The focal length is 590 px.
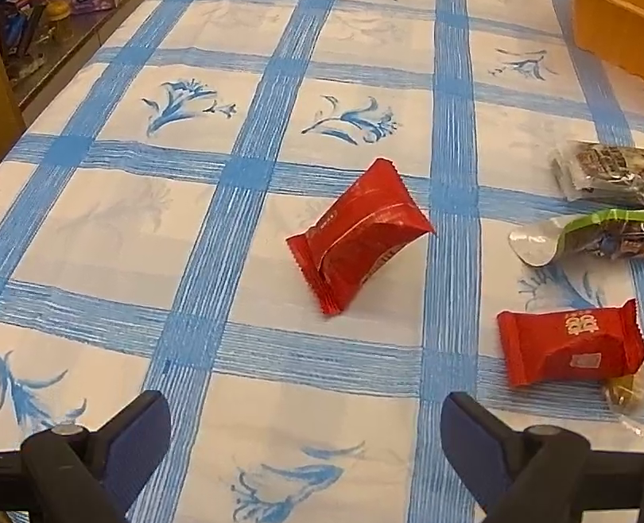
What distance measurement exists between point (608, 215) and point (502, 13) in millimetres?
283

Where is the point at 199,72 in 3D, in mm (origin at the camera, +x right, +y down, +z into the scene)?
(-86, -133, 398)

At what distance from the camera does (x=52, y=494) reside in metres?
0.074

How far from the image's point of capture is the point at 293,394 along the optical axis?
246 millimetres

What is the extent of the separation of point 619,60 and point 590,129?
112 millimetres

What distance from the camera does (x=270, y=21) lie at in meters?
0.448

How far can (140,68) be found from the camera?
40.2cm

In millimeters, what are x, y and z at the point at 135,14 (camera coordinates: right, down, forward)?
(-159, -212, 460)

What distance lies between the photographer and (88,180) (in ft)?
1.070

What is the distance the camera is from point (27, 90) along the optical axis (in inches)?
35.27

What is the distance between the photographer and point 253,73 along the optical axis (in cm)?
39.8

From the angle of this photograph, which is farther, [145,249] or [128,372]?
[145,249]

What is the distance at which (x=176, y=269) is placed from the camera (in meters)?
0.286

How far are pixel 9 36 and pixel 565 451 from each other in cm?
102.6

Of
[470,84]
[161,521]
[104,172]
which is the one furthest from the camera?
[470,84]

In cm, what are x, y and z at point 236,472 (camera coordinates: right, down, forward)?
(-3.3, 8.4, 22.3)

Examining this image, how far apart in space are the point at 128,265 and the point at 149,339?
4.7 centimetres

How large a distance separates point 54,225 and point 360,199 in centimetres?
16.9

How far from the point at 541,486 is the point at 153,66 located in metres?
0.399

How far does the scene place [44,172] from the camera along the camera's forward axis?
0.330 metres

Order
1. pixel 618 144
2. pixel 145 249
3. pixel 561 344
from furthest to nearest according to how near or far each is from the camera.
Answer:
pixel 618 144
pixel 145 249
pixel 561 344

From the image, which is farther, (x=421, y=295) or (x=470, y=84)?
(x=470, y=84)

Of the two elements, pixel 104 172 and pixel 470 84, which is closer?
pixel 104 172
